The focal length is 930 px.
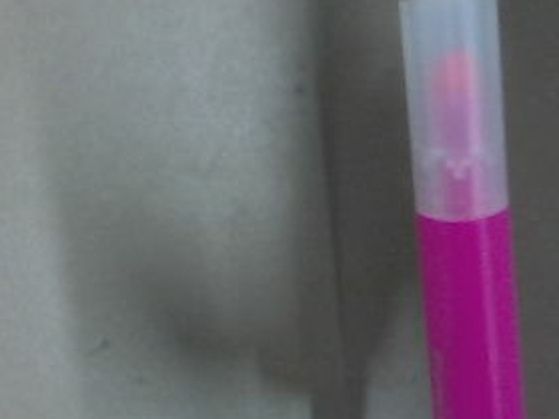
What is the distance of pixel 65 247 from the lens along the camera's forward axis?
168 mm

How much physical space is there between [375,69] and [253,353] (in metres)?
0.056

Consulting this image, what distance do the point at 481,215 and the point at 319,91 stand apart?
0.035 m

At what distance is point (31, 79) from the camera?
162 millimetres

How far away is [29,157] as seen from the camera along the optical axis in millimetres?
165

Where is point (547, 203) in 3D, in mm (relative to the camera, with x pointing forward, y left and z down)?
(160, -47, -1)

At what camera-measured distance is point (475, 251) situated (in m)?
0.152

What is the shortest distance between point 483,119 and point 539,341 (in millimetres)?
44

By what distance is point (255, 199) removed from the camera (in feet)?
0.537

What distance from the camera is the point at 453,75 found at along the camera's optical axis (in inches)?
5.86

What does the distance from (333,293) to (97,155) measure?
4.8cm

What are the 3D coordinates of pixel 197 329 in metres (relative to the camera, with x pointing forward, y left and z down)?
(0.170, 0.015, 0.022)

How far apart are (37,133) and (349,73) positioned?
5.5 centimetres

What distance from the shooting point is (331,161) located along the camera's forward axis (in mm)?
161

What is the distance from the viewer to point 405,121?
158 mm

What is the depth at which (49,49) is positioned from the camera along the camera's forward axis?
160 millimetres

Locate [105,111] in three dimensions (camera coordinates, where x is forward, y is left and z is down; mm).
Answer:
(162, 30, -17)

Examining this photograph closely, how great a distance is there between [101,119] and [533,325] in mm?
85
